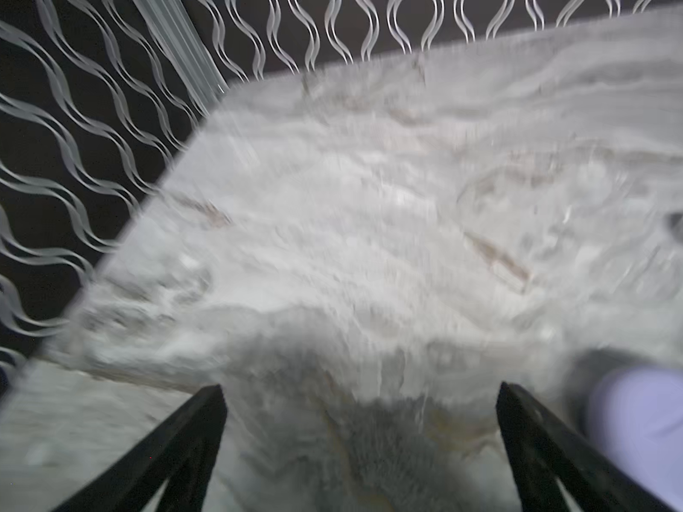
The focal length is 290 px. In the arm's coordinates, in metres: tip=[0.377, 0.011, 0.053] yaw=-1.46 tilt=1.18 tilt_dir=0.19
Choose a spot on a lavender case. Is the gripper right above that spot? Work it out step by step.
Lavender case: at (669, 438)
Where the gripper would land: (379, 430)
Error right in the picture: about 0.100 m
Error up in the picture: about -0.009 m
Picture right, in the arm's axes = (cos(yaw), sin(yaw)) = (cos(-1.46), sin(-1.46)) = (0.111, -0.994)
Picture up, in the arm's axes = (-sin(yaw), cos(yaw)) = (0.994, 0.111)
Move = error right * picture right + error up * picture up = 0.100 * (0.111, -0.994) + (-0.009) * (0.994, 0.111) = (0.002, -0.100) m
Target = tip + move = (0.377, 0.011) + (0.002, -0.100) = (0.379, -0.089) m
Length of the move = sqrt(0.002^2 + (-0.100)^2) = 0.100 m
Lined up (within 0.02 m)? 0.100 >= 0.02, so no
